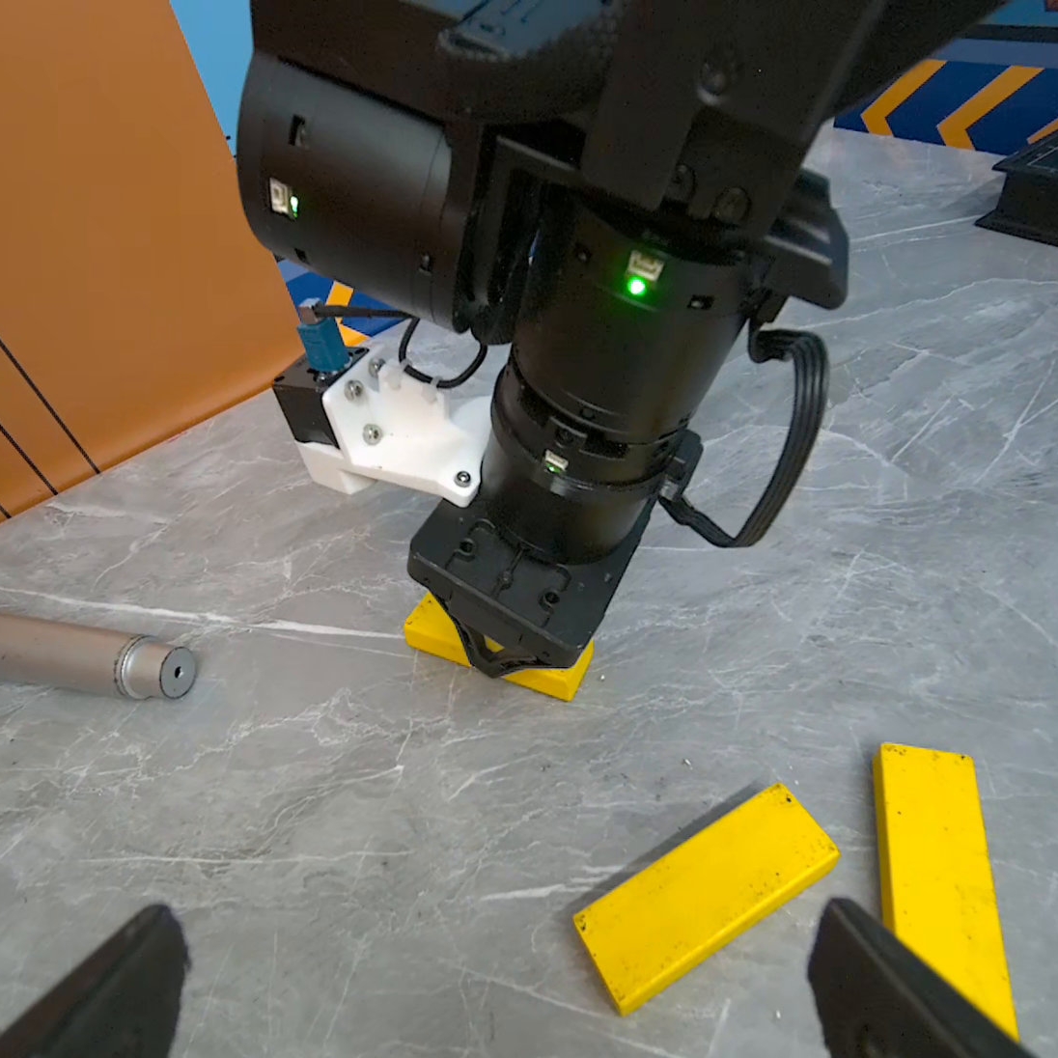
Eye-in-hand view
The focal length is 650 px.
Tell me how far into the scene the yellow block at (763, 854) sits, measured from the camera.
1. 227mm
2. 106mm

1. 227mm

